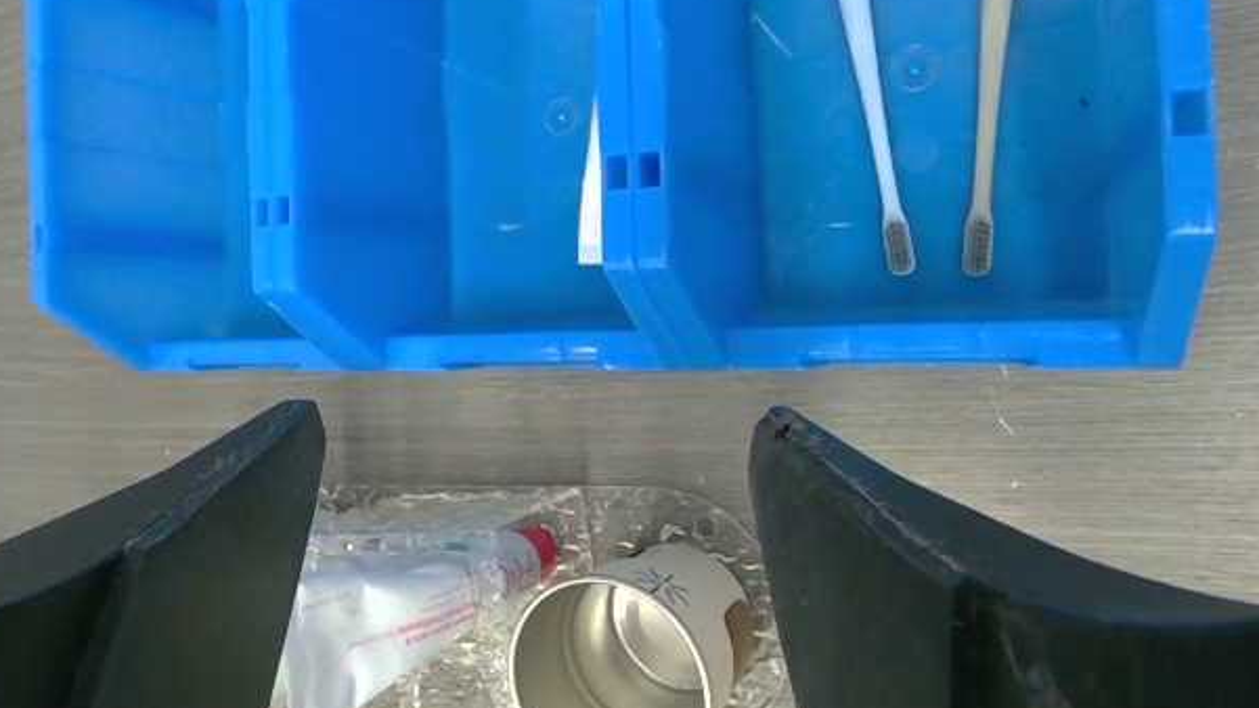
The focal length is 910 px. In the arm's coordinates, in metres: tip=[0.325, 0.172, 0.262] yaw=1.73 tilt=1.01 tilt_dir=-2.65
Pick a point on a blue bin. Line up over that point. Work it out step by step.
Blue bin: at (744, 200)
Where the gripper would land: (820, 387)
Error right in the image ≈ -0.021 m
Error up in the image ≈ 0.074 m
Image right, in the arm's axes = (cos(yaw), sin(yaw)) = (cos(1.73), sin(1.73)) = (-0.159, 0.987)
Image up, in the arm's axes = (-sin(yaw), cos(yaw)) = (-0.987, -0.159)
Move = error right × image right + error up × image up = -0.021 × (-0.159, 0.987) + 0.074 × (-0.987, -0.159) = (-0.070, -0.032) m
Target = tip + move = (0.325, 0.172) + (-0.070, -0.032) = (0.255, 0.140) m
Distance to move = √((-0.070)² + (-0.032)²) = 0.077 m
Lined up already (within 0.02 m)? 0.077 ≥ 0.02, so no
